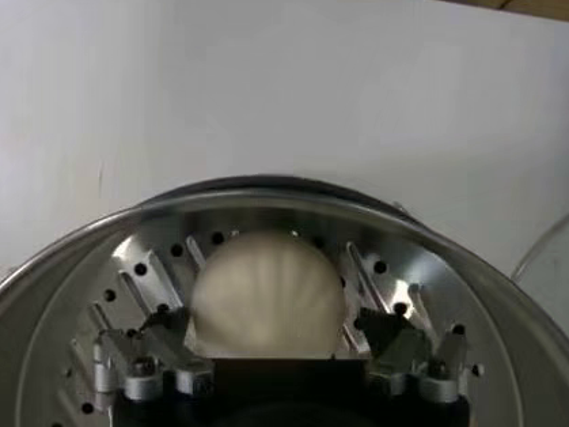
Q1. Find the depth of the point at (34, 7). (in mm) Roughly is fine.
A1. Around 358 millimetres.

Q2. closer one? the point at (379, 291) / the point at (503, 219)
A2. The point at (379, 291).

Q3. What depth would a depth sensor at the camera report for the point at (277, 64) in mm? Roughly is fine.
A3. Around 374 millimetres.

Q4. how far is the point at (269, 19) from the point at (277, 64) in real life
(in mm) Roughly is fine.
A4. Around 37 millimetres.

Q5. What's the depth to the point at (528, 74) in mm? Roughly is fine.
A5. Around 384 millimetres.

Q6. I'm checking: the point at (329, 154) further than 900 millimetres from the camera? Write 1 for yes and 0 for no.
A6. 0

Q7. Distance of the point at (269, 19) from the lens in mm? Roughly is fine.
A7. Around 370 millimetres.

